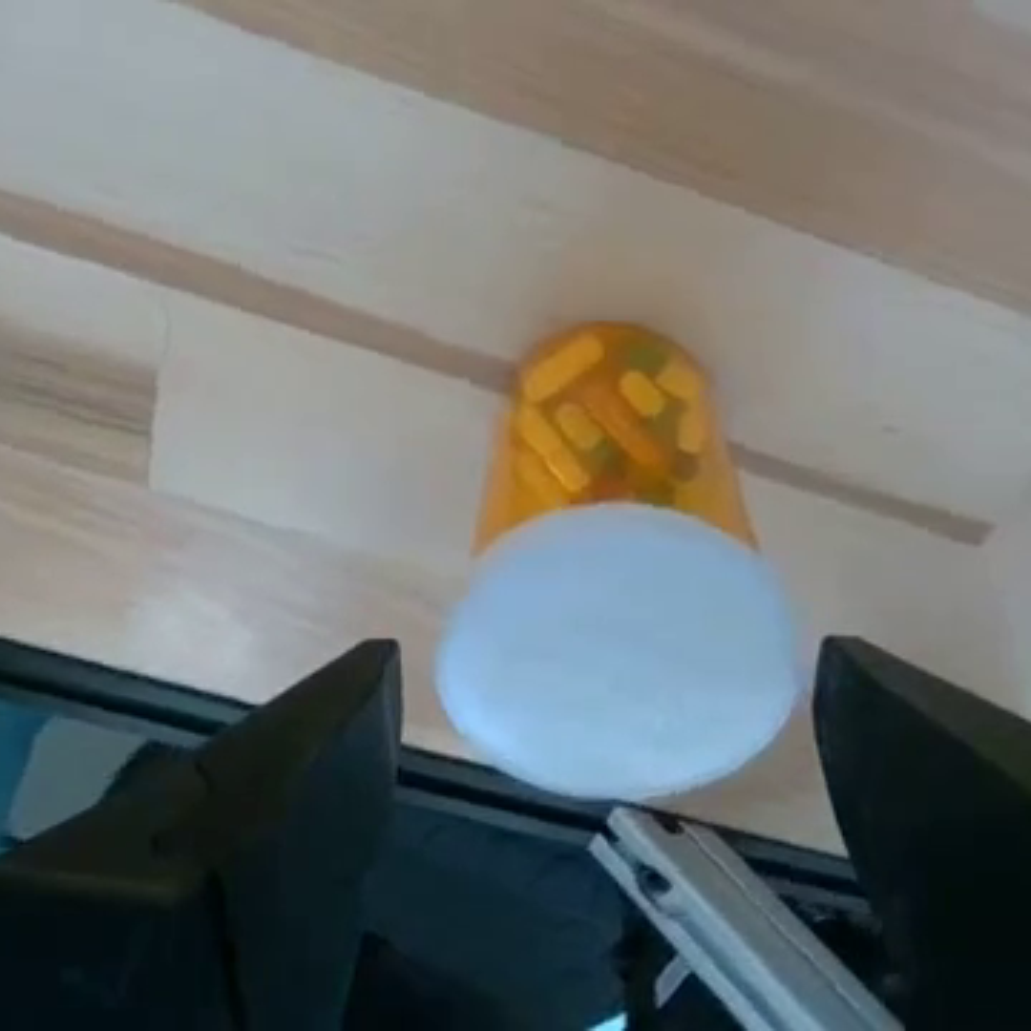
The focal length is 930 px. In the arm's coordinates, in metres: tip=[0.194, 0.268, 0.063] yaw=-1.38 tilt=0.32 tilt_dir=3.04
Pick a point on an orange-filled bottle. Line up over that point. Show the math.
Orange-filled bottle: at (620, 662)
Spot straight below the gripper: (614, 658)
Error right in the picture ≈ 0.001 m
Error up in the picture ≈ -0.001 m
Picture right, in the arm's axes = (cos(yaw), sin(yaw)) = (cos(-1.38), sin(-1.38)) = (0.190, -0.982)
Picture up, in the arm's axes = (-sin(yaw), cos(yaw)) = (0.982, 0.190)
Move = error right · picture right + error up · picture up = 0.001 · (0.190, -0.982) + (-0.001) · (0.982, 0.190) = (-0.001, -0.001) m
Goal = tip + move = (0.194, 0.268) + (-0.001, -0.001) = (0.193, 0.267) m
Distance to move = √((-0.001)² + (-0.001)²) = 0.001 m
Lined up to begin with (within 0.02 m)? 0.001 < 0.02, so yes
